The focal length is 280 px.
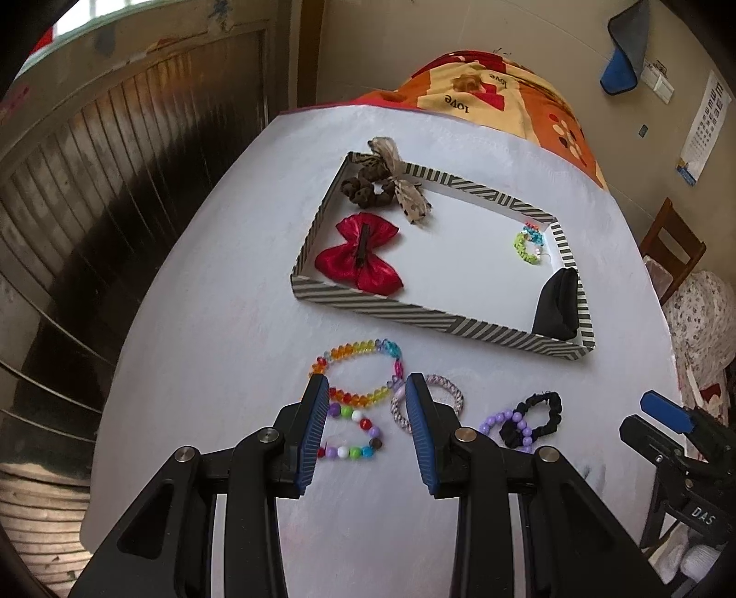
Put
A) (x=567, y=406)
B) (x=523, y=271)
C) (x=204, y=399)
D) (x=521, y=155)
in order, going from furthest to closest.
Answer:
(x=521, y=155) → (x=523, y=271) → (x=567, y=406) → (x=204, y=399)

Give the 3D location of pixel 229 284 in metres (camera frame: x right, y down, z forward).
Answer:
(-0.136, -0.025, 0.255)

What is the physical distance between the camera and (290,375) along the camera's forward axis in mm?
222

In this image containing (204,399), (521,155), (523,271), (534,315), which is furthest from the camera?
(521,155)

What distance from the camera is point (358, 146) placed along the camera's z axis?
394 mm

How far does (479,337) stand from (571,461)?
179 millimetres

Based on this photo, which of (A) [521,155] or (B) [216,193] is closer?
(B) [216,193]

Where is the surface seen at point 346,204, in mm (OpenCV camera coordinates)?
(-27, -128, 329)

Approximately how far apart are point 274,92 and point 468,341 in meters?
0.714

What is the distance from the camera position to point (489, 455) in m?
0.066

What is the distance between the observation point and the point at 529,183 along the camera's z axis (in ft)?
1.324

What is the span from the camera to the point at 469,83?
1.471ft

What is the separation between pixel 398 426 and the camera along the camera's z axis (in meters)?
0.214

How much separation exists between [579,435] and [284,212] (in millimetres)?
428

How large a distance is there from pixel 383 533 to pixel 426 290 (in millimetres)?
230

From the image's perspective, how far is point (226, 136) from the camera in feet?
1.425

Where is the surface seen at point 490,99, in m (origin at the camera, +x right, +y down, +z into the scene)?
(0.254, -0.434, 0.426)

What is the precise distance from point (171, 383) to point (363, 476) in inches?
7.10

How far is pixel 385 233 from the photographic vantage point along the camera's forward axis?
299mm

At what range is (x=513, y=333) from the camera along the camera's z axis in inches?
9.35

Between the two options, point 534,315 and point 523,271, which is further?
point 523,271

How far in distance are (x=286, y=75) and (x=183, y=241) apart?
1.917 feet

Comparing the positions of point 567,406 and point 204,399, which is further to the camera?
point 567,406
